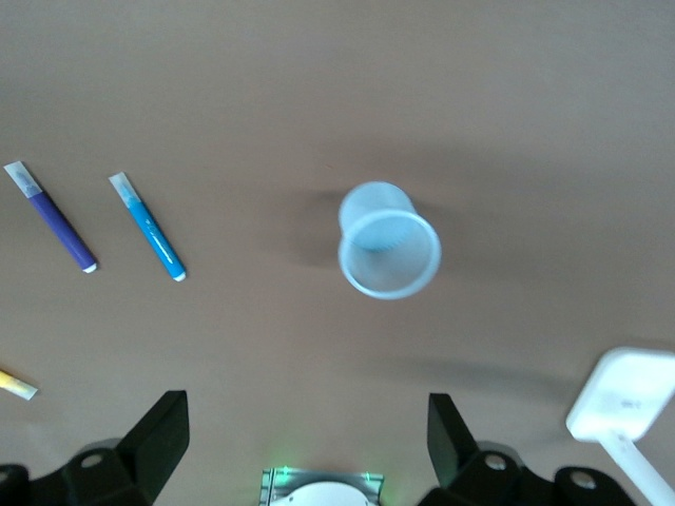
The blue marker at x=152, y=238 is, relative to the gripper in this image, on the left.
The side of the image the blue cup at x=388, y=253 must move toward to reach the blue marker at x=152, y=238 is the left.
